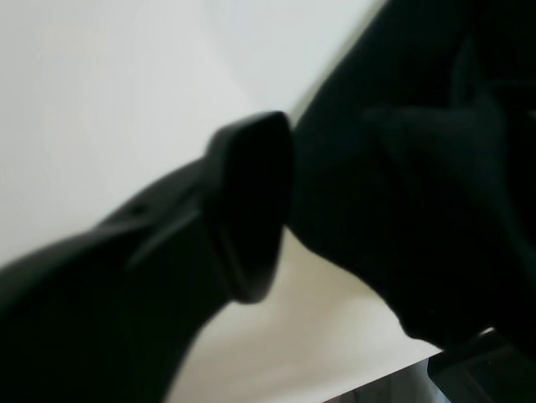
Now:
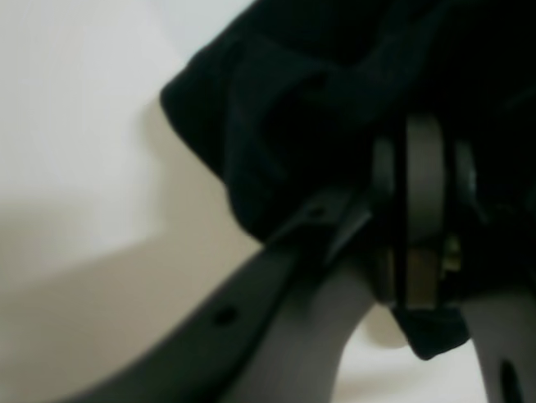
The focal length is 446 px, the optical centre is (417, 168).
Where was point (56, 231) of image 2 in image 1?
[139, 168]
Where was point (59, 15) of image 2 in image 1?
[125, 20]
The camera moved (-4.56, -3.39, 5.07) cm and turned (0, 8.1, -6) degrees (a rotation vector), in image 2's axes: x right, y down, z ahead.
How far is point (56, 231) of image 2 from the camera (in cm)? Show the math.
In image 1: (139, 168)
Lens distortion: small
Without the rotation = (139, 168) rotated by (0, -8.1, 6) degrees = (44, 132)
Parallax in y = 132 - 231 = -99 px
Pixels from centre = 132 - 168 = -36 px
Depth = (focal length · move down - pixels from centre · move ahead) / parallax = (446 · (-3.39) - (-36) · 5.07) / (-99) = (-1511.94 - (-182.52)) / (-99) = -1329.42 / (-99) = 13.4 cm
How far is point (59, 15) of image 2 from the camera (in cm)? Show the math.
In image 1: (125, 20)
Lens distortion: small
Without the rotation = (125, 20) rotated by (0, -8.1, 6) degrees = (45, -33)
Parallax in y = -33 - 15 = -48 px
Pixels from centre = -33 - 168 = -201 px
Depth = (focal length · move down - pixels from centre · move ahead) / parallax = (446 · (-3.39) - (-201) · 5.07) / (-48) = (-1511.94 - (-1019.07)) / (-48) = -492.87 / (-48) = 10.3 cm
